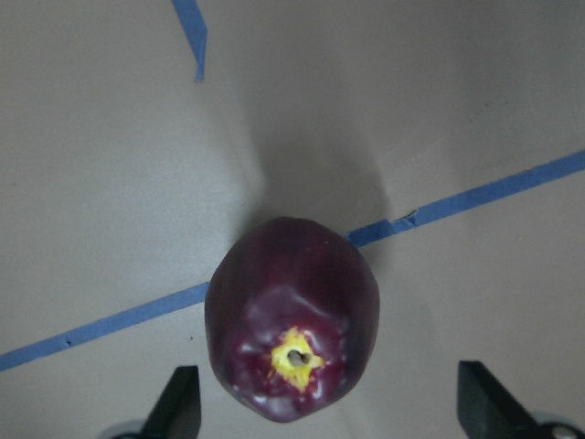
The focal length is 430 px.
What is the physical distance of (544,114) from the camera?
0.645ft

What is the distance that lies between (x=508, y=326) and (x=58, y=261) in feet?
0.807

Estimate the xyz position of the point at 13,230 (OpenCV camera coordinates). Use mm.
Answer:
(-144, 6, 217)

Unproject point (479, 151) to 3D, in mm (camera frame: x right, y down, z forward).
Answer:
(88, -32, 202)

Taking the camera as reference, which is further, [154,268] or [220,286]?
[154,268]

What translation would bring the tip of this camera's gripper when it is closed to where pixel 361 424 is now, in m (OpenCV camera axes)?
(0.029, 0.068, 0.099)

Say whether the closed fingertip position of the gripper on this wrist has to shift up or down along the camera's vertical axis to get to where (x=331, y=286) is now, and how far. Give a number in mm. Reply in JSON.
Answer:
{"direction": "up", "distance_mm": 33}

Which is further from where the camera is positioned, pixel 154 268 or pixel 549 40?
pixel 154 268

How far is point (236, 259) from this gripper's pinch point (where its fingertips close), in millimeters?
56

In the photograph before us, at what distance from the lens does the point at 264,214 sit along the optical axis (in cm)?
21.3

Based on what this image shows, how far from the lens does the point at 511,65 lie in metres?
0.190

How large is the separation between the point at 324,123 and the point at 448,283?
10.8 centimetres

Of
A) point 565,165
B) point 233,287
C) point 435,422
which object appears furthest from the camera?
point 435,422

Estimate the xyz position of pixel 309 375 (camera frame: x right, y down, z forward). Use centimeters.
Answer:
(0.5, 5.7, 15.4)

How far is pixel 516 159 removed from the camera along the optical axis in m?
0.204

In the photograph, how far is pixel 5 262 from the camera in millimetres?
223

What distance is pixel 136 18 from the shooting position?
0.184 meters

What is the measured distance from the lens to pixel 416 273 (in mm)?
224

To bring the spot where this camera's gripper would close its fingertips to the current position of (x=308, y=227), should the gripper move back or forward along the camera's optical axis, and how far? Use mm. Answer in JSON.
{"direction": "forward", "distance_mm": 19}

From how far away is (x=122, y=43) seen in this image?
18.7 cm

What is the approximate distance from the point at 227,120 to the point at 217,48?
0.031m

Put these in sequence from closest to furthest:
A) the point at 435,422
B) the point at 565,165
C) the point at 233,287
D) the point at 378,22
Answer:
the point at 233,287 < the point at 378,22 < the point at 565,165 < the point at 435,422

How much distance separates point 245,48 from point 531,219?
6.39 inches

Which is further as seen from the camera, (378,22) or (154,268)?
(154,268)

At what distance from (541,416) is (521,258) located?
111mm

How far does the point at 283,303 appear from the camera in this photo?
152mm

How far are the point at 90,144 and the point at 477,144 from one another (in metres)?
0.184
